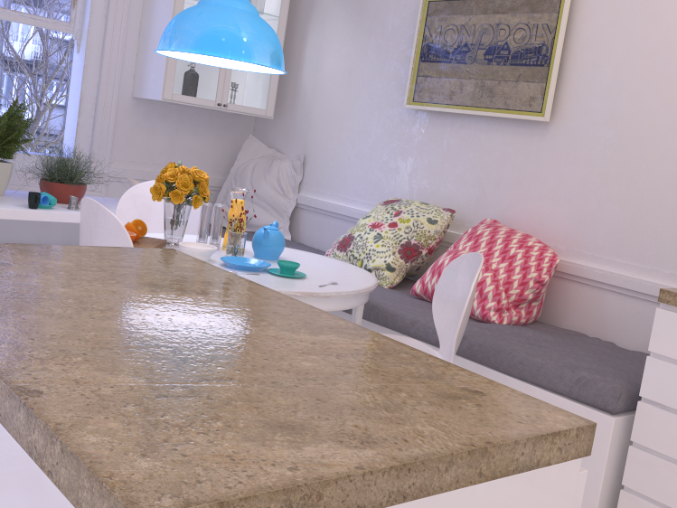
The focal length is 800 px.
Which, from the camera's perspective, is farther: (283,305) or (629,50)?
(629,50)

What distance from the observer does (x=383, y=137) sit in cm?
465

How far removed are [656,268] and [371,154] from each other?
1.90 metres

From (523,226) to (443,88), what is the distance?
888 mm

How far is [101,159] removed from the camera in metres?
5.00

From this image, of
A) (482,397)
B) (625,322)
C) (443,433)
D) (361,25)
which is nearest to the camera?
(443,433)

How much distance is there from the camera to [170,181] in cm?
320

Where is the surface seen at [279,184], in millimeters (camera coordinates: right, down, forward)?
(-385, -454, 5251)

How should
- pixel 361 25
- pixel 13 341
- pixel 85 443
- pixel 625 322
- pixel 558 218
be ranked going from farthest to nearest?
pixel 361 25, pixel 558 218, pixel 625 322, pixel 13 341, pixel 85 443

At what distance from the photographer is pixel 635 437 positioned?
2.68 m

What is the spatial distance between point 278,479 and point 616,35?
10.8 feet

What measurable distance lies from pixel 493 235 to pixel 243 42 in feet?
4.65

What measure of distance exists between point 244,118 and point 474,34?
2.05 metres

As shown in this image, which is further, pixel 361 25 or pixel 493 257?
pixel 361 25

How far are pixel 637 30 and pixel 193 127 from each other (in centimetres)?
298

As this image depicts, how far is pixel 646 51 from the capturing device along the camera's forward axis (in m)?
3.41

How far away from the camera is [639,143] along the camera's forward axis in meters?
3.43

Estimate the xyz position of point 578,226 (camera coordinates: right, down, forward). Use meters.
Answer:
(1.10, -0.13, 3.65)

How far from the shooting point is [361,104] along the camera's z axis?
4.81m

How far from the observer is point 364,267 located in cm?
401

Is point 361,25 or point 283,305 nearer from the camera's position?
point 283,305

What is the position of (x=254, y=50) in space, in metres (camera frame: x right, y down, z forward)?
(-0.34, -0.82, 3.22)

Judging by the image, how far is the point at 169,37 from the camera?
324 cm
